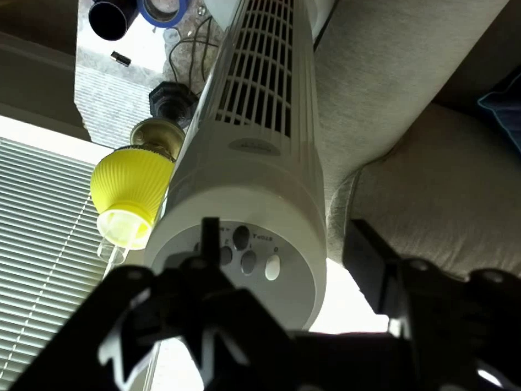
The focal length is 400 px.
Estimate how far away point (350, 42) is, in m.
0.78
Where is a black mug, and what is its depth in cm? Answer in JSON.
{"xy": [109, 31], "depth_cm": 86.6}
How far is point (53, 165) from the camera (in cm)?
123.4
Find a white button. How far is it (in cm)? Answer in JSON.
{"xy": [273, 260], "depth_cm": 28.9}
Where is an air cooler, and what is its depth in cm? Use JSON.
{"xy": [247, 177], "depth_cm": 28.1}
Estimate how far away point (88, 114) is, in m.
1.13
